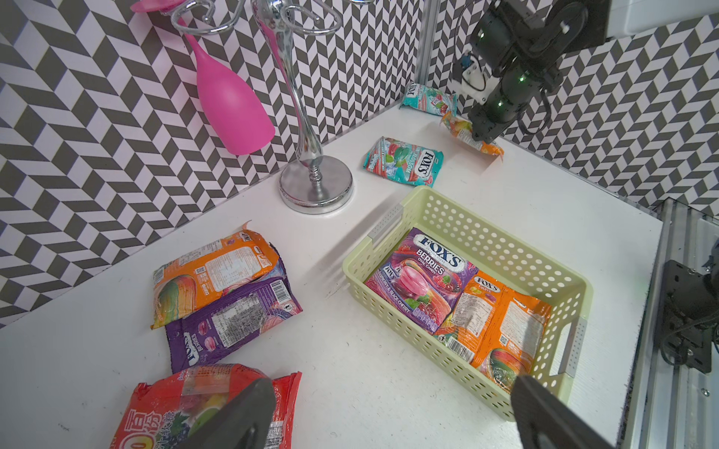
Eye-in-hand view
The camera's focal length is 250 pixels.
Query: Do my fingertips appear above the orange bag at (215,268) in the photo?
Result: no
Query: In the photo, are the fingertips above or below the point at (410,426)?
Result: above
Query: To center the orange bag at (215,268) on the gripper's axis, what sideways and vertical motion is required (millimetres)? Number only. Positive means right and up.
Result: -235, -111
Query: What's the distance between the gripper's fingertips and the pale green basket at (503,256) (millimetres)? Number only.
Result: 368
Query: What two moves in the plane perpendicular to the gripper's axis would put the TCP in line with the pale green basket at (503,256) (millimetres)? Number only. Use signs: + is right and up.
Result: 198, -117
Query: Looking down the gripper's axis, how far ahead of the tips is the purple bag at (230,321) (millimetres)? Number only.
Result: 198
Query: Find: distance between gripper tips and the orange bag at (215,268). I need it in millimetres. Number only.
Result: 355
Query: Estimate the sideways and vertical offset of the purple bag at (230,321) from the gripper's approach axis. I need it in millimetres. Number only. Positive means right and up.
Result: -204, -163
